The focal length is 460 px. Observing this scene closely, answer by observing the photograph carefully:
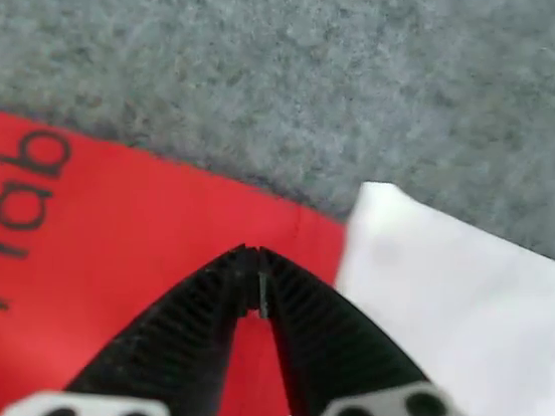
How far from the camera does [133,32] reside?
13.8 centimetres

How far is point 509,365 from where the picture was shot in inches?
6.60

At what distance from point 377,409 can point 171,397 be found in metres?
0.036

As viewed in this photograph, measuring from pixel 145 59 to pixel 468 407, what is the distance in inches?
6.44

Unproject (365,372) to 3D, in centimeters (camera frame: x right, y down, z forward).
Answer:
(1.7, 3.1, 8.8)

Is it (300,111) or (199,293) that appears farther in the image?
(300,111)

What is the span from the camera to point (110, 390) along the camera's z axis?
0.082 m

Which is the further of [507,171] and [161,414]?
[507,171]

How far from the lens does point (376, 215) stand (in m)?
0.153

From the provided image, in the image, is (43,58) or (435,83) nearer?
(43,58)

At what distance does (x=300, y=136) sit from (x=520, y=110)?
0.277 ft

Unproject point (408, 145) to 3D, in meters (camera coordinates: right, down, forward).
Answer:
(0.047, -0.022, 0.161)

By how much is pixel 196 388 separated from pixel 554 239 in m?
0.158

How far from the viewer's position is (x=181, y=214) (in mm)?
139

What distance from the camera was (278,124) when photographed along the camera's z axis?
15.1cm

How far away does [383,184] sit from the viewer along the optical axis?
6.11 inches

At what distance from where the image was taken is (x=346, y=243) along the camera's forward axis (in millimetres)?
155
